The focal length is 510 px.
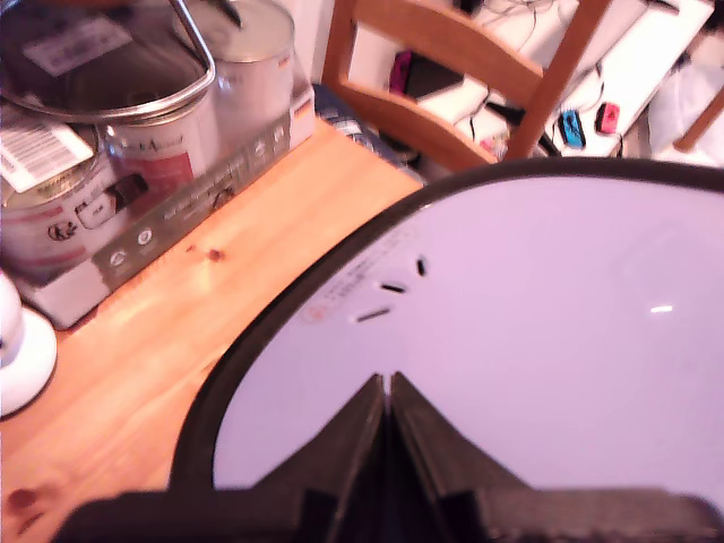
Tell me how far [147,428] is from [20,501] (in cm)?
8.5

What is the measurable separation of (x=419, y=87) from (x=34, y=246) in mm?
982

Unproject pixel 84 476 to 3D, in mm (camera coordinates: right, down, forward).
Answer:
(-188, 139, 343)

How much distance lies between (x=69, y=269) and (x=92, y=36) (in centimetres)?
18.7

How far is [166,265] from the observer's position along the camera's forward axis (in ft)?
1.47

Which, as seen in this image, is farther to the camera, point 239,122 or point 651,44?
point 651,44

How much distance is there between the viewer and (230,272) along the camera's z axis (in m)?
0.45

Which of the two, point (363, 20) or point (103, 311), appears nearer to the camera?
point (103, 311)

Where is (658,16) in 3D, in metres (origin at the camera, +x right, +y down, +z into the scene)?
(0.913, -0.789, 1.598)

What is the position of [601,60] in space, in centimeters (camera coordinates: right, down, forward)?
(63.3, -56.2, 138.4)

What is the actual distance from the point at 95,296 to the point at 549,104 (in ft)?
1.76

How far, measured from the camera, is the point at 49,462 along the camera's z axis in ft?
1.13

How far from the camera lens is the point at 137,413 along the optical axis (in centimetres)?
37.2

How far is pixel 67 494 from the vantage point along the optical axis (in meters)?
0.34

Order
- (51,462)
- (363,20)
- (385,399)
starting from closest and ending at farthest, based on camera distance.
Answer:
(385,399) < (51,462) < (363,20)

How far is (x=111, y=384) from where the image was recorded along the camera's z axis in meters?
0.38

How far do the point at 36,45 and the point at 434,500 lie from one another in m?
0.46

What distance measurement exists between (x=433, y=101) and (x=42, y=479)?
3.498 ft

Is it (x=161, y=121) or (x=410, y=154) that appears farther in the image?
(x=410, y=154)

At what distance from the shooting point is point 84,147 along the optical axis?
0.35 meters

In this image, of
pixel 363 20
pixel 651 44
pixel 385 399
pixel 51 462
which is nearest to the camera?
pixel 385 399

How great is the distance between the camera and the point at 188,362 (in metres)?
0.40

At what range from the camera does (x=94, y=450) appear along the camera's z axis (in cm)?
35.3
